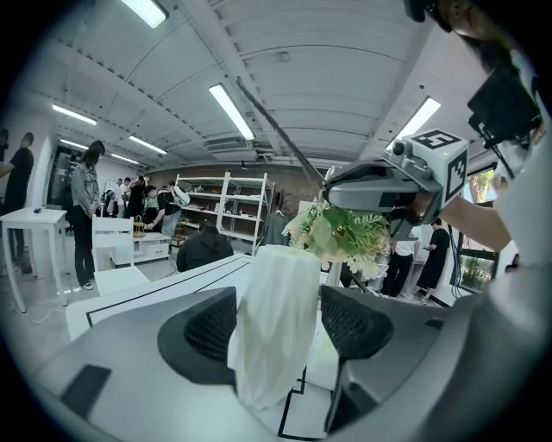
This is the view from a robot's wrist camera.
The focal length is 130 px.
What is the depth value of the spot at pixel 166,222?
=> approximately 214.2 centimetres
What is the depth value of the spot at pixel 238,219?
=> approximately 339.3 centimetres
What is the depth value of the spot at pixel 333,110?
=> approximately 158.7 centimetres
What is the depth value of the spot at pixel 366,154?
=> approximately 219.4 centimetres
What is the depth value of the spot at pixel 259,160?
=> approximately 324.5 centimetres
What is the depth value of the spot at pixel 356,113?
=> approximately 148.2 centimetres
